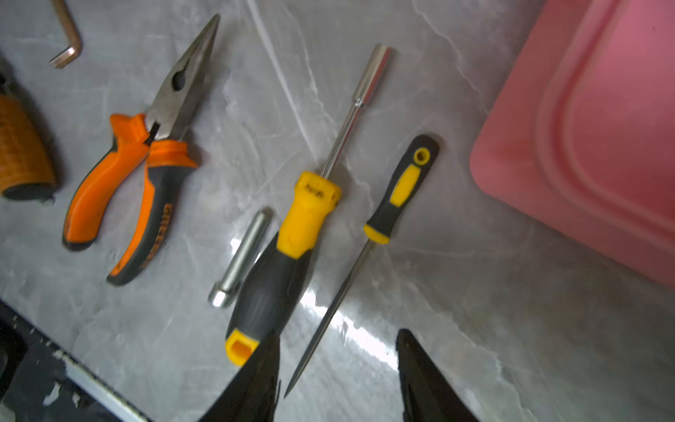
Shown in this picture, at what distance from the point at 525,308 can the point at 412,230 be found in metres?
0.08

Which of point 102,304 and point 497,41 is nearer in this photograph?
point 497,41

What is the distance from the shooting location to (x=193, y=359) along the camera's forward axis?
16.2 cm

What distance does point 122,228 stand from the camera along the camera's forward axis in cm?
16.4

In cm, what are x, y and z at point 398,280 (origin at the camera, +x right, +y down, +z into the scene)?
(3.8, 4.1, 14.7)

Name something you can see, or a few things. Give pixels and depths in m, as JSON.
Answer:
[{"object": "yellow-black screwdrivers", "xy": [292, 248], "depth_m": 0.130}]

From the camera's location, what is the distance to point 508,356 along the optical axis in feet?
0.47

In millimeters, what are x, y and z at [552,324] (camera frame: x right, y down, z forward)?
(126, 63, 139)

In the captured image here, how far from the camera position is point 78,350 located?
17.0cm

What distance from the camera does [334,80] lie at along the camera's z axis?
14.6 cm

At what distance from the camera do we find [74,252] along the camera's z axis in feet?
0.51

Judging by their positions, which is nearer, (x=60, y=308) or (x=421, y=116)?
(x=421, y=116)

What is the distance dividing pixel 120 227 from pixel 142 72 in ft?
0.33

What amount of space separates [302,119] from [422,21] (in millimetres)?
89

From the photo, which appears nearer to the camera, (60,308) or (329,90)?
(329,90)

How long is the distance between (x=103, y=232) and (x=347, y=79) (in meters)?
0.19

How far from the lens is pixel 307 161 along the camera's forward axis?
0.491ft

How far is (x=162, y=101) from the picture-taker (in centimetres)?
13.9
